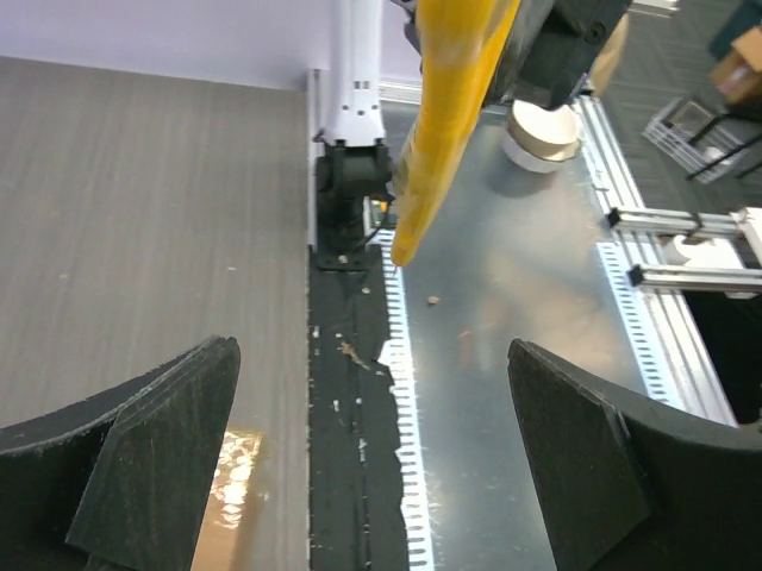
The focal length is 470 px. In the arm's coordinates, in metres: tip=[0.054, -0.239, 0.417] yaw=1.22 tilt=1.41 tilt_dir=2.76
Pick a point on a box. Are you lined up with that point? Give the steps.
Box: pixel (226, 500)
Where the gripper would land if lowered vertically: (304, 494)
Gap right in the image ~ -0.053 m
Gap up in the image ~ -0.033 m
Image right, in the arm's axes = (cos(yaw), sin(yaw)) = (cos(1.22), sin(1.22)) = (0.344, 0.939)
Image up, in the arm's axes = (-sin(yaw), cos(yaw)) = (-0.939, 0.344)
Move = gap right * image right + gap up * image up = -0.053 * (0.344, 0.939) + (-0.033) * (-0.939, 0.344) = (0.013, -0.061) m
New position = tip + move = (0.054, -0.239) + (0.013, -0.061) = (0.067, -0.300) m
Length of the move = sqrt(0.013**2 + (-0.061)**2) = 0.062 m
Lined up (within 0.02 m)? 0.062 >= 0.02, so no
